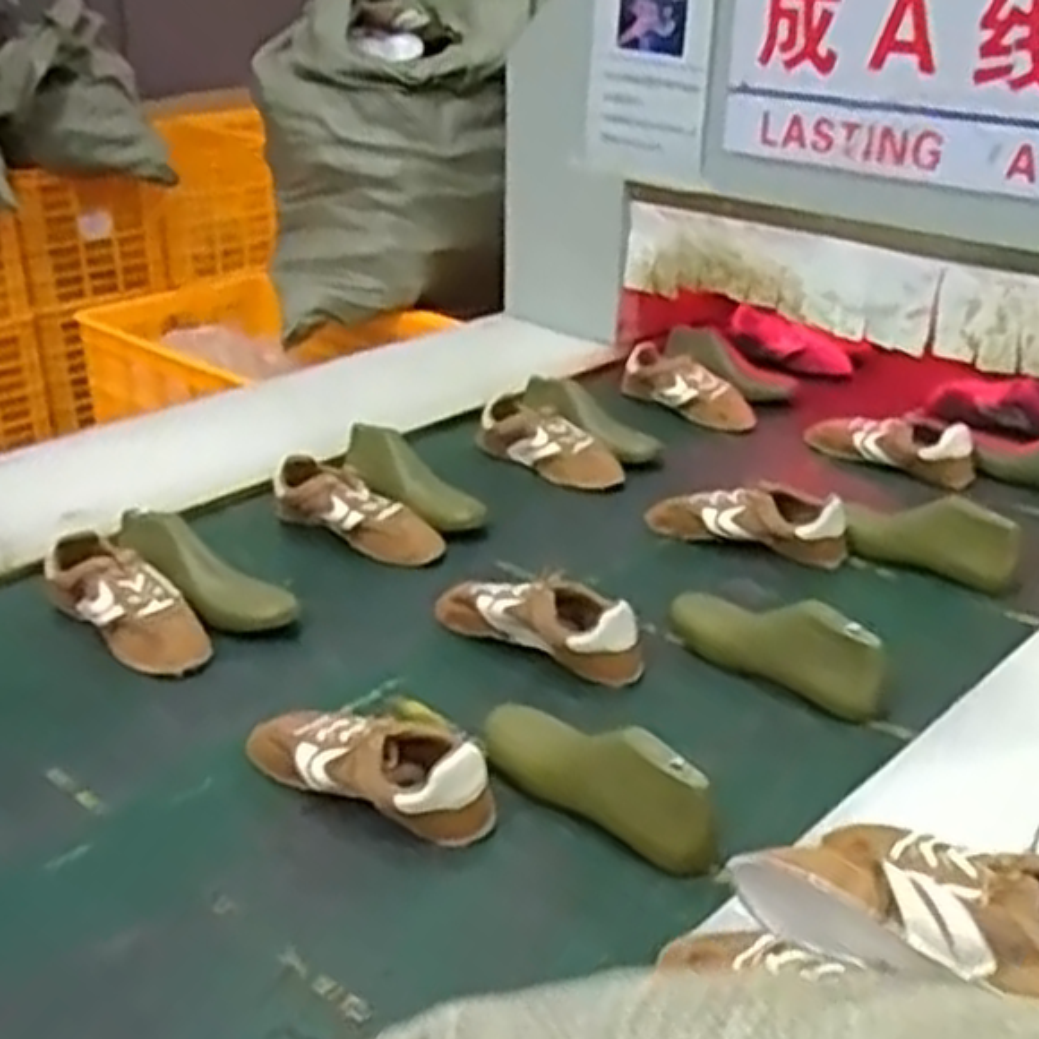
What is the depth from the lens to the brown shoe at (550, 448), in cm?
164.9
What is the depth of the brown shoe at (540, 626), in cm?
123.3
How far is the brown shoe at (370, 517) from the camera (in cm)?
141.0
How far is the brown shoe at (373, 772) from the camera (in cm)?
101.7
